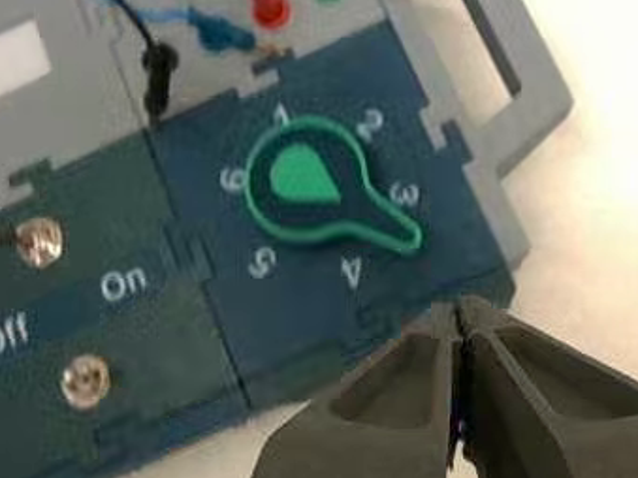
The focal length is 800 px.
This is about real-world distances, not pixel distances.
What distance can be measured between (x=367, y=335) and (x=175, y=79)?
0.118 m

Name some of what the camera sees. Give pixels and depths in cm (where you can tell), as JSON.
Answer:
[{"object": "grey handle", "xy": [486, 19]}, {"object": "green knob", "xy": [324, 191], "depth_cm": 26.7}]

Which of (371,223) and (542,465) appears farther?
(371,223)

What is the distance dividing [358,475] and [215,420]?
0.712 ft

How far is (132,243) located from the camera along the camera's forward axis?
0.983 ft

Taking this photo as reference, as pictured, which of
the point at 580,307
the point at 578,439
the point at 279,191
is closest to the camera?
the point at 578,439

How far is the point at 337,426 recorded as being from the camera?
8.6 centimetres

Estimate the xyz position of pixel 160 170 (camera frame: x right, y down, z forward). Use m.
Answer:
(-0.057, -0.026, 0.300)

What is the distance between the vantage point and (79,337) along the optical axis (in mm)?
299

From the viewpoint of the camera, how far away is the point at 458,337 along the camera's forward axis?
0.120 m

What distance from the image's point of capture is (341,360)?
27.8 centimetres

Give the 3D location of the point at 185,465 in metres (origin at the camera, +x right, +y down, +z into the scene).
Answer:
(-0.055, 0.096, 0.355)

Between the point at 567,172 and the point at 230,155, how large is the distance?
0.154 meters

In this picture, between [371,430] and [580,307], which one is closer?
[371,430]

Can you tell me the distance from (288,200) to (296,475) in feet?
0.654

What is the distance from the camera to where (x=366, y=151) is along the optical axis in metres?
0.283

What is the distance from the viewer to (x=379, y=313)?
277 mm

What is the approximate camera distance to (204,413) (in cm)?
28.8
